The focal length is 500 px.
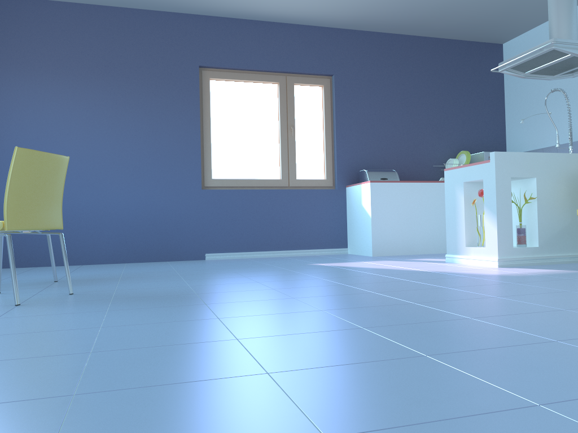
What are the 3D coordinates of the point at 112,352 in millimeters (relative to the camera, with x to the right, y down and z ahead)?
(-461, 355, 1308)

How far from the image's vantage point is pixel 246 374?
1.08 meters

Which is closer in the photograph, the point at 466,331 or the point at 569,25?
the point at 466,331

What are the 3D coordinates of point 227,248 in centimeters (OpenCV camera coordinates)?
(-63, 33, 512)

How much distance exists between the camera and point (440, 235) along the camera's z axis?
203 inches

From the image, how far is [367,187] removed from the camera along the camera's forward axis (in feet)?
16.4

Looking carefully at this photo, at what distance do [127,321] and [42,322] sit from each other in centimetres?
31

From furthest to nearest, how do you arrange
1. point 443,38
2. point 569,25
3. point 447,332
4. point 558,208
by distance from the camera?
point 443,38, point 569,25, point 558,208, point 447,332

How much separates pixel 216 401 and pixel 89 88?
4528mm

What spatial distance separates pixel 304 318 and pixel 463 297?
78cm

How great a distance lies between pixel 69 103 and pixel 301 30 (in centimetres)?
249

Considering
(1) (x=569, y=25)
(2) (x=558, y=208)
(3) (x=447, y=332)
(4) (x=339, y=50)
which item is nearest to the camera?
(3) (x=447, y=332)

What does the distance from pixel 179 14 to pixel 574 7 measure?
356 cm

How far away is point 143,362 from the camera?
47.0 inches

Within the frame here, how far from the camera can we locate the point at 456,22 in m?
5.46

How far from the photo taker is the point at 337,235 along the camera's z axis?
5.47 m

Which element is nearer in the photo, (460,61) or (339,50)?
(339,50)

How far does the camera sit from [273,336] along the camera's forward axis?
56.7 inches

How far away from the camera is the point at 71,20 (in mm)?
4752

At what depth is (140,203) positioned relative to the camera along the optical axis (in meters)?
4.89

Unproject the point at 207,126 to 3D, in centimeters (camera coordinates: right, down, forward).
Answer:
(-84, -92, 514)

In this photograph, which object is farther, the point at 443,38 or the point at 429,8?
the point at 443,38

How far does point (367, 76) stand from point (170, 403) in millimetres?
5206
